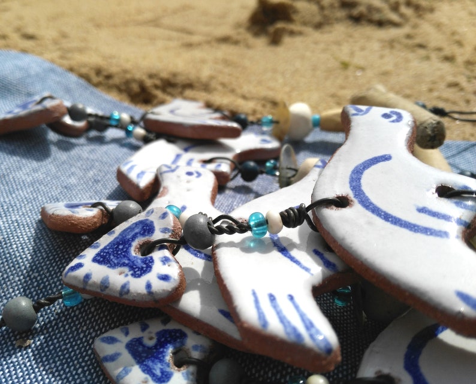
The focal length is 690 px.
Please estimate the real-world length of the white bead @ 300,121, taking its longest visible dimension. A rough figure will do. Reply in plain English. Roughly 15 millimeters.
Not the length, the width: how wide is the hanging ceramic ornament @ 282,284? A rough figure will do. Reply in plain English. Approximately 41 millimeters.
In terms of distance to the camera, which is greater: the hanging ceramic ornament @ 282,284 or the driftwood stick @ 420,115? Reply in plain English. The driftwood stick is the farther one.
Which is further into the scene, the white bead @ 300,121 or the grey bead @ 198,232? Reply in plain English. The white bead sits farther back.
